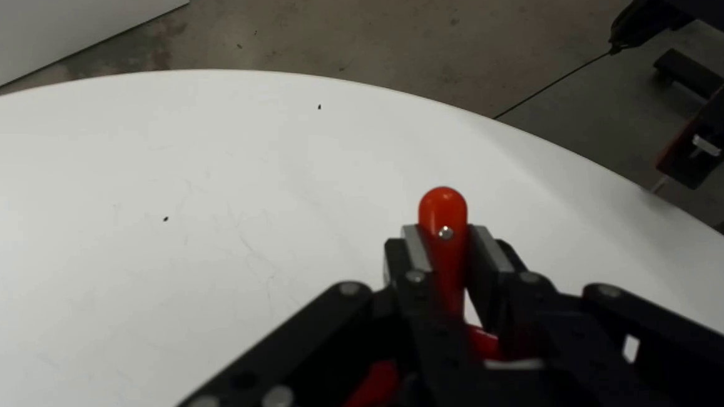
From the camera, how far is the worktop at x=240, y=142? Answer: 30 centimeters
Report the depth value at the spot at pixel x=100, y=364. Answer: 24 centimeters
Give me the range from the camera to the spot at pixel x=663, y=105. Answer: 126 centimeters
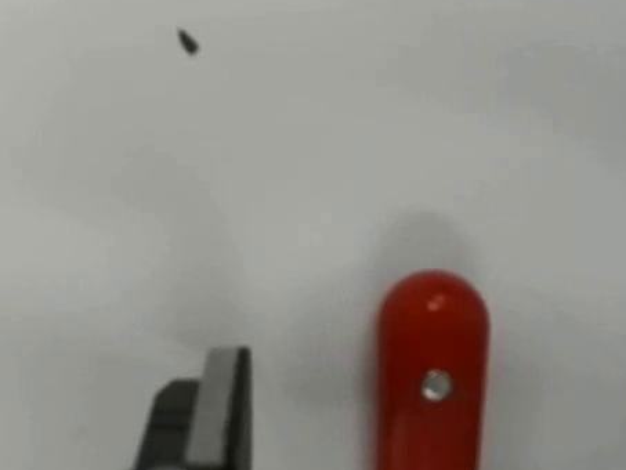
From the camera, how far is the red handle at x=430, y=447? Answer: 16 centimeters
Report the depth value at the spot at pixel x=127, y=449. Answer: 17 centimeters
Give me the range from the camera to the spot at pixel x=599, y=357. Answer: 17 centimeters
